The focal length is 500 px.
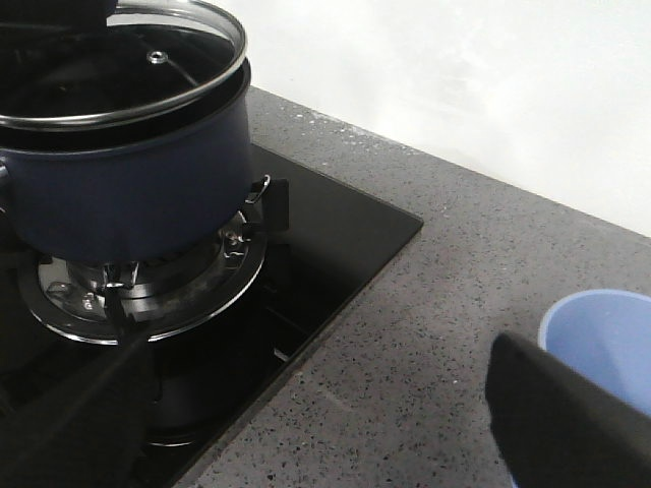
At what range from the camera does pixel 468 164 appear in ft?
1.637

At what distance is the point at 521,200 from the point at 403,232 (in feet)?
0.424

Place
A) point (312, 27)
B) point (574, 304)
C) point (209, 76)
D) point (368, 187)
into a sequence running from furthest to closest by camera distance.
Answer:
1. point (312, 27)
2. point (368, 187)
3. point (209, 76)
4. point (574, 304)

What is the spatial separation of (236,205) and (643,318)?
235 millimetres

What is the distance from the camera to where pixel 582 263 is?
0.404 metres

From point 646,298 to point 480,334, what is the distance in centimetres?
12.4

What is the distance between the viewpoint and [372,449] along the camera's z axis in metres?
0.284

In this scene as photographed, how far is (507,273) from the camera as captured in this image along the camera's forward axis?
394mm

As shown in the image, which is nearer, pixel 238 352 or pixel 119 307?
pixel 119 307

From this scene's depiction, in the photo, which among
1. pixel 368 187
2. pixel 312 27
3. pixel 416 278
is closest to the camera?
pixel 416 278

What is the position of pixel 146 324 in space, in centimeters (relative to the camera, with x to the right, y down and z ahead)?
(-11.4, 6.0, 32.7)

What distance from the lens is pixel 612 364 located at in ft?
0.813

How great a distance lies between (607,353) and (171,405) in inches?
9.31

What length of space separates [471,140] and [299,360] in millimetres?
281

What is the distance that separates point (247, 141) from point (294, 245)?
0.106 meters

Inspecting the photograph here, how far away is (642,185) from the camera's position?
413mm

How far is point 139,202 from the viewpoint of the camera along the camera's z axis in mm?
266

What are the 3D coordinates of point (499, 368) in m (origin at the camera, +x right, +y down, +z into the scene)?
(0.036, 0.028, 0.103)

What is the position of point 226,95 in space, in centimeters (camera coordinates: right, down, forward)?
(-5.4, -7.7, 28.2)

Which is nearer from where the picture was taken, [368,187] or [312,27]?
[368,187]

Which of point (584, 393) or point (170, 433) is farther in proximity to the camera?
point (170, 433)

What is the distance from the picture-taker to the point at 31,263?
36.2cm

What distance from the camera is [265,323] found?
0.342 m
